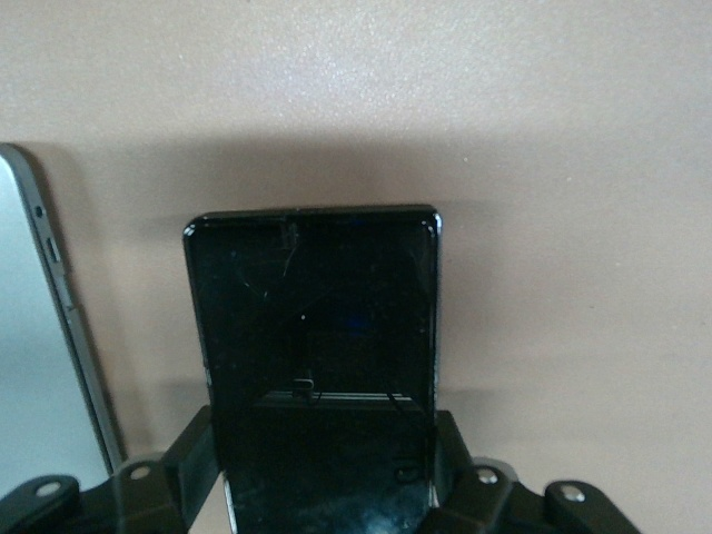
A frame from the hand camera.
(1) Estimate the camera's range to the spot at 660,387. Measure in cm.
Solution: Its depth is about 15.2 centimeters.
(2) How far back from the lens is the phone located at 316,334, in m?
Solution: Somewhere near 0.127 meters.
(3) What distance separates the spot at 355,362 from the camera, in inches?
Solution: About 5.1 inches from the camera.
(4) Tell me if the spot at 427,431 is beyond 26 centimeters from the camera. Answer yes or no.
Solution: no
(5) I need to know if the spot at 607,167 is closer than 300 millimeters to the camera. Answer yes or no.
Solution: yes
